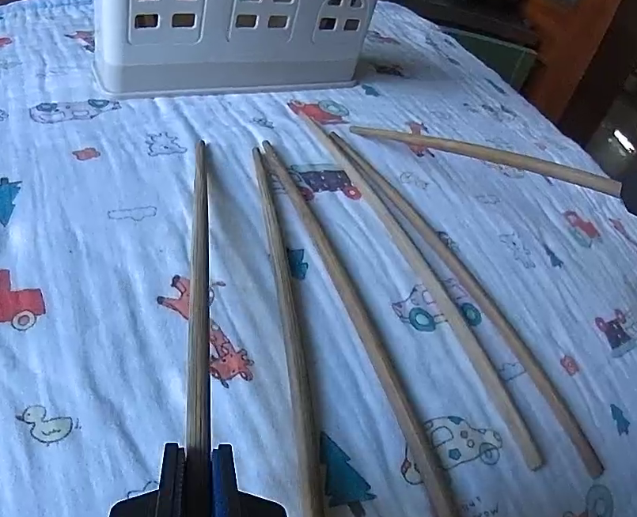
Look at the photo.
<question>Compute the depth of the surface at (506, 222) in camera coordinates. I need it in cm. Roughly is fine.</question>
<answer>30 cm</answer>
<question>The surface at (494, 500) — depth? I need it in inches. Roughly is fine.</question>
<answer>7 in</answer>
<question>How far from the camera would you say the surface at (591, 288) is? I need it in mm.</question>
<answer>292 mm</answer>
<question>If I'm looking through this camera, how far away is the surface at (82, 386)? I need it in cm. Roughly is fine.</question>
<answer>15 cm</answer>
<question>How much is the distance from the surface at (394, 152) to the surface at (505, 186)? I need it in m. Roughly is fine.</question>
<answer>0.09 m</answer>
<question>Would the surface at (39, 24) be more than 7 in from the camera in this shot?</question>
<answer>yep</answer>
